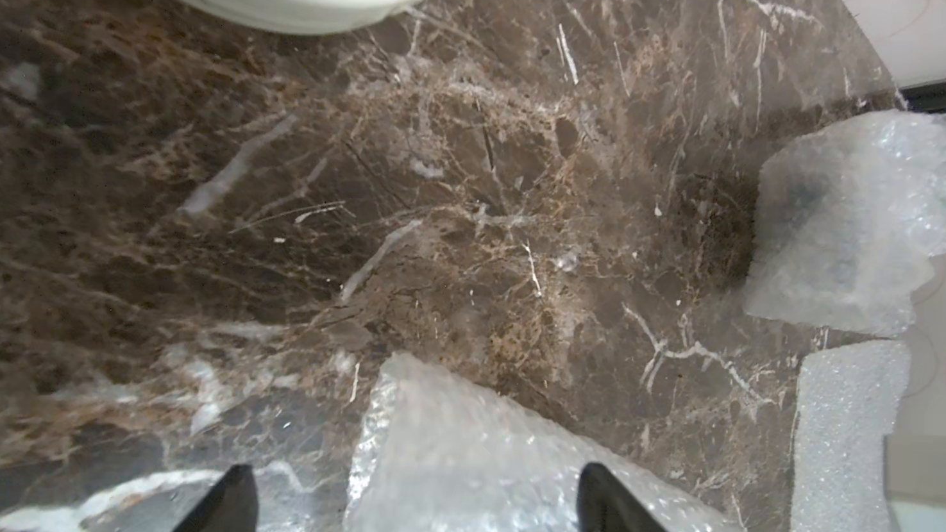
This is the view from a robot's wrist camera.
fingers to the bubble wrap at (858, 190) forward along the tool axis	17cm
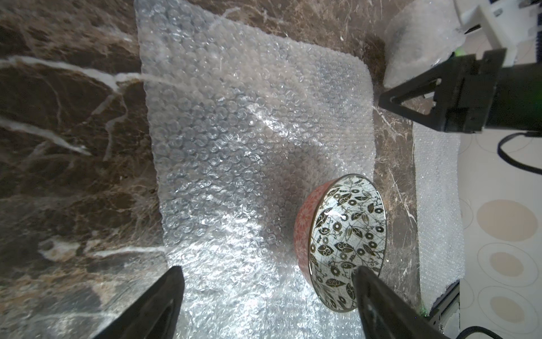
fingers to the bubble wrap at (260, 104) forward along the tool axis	14cm
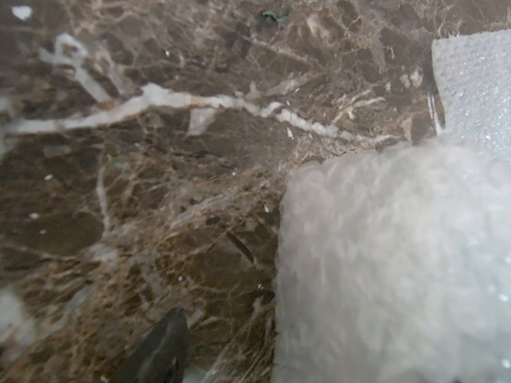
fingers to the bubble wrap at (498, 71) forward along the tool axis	21cm
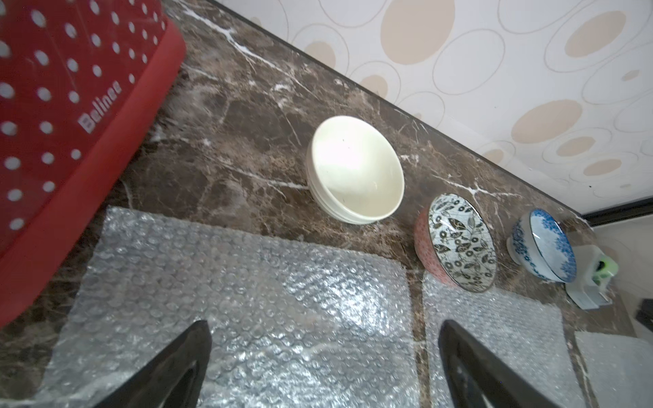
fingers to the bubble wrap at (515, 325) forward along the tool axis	17cm
